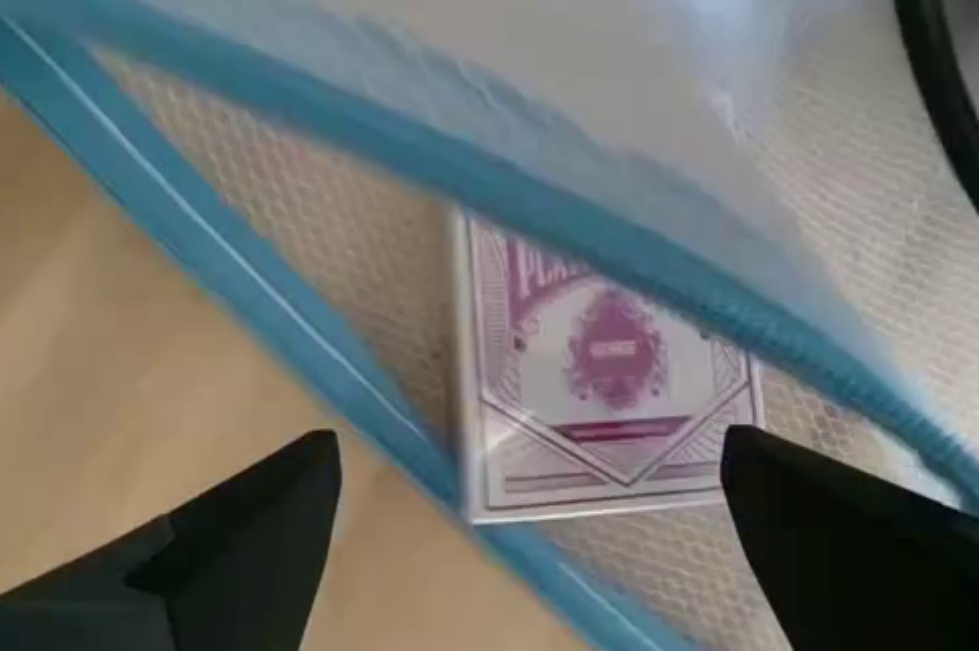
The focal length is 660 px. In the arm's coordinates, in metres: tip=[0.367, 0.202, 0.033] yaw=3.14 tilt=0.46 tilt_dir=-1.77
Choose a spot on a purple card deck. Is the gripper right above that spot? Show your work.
Purple card deck: at (605, 375)
Where the gripper would land: (508, 446)
Error right in the image ≈ 0.023 m
Error up in the image ≈ 0.015 m
Image right, in the arm's axes = (cos(yaw), sin(yaw)) = (cos(3.14), sin(3.14)) = (-1.000, 0.002)
Image up, in the arm's axes = (-sin(yaw), cos(yaw)) = (-0.002, -1.000)
Move = error right · image right + error up · image up = 0.023 · (-1.000, 0.002) + 0.015 · (-0.002, -1.000) = (-0.023, -0.015) m
New position = tip + move = (0.367, 0.202) + (-0.023, -0.015) = (0.344, 0.187) m
Distance to move = √((-0.023)² + (-0.015)²) = 0.027 m
Lined up (within 0.02 m)? 0.027 ≥ 0.02, so no
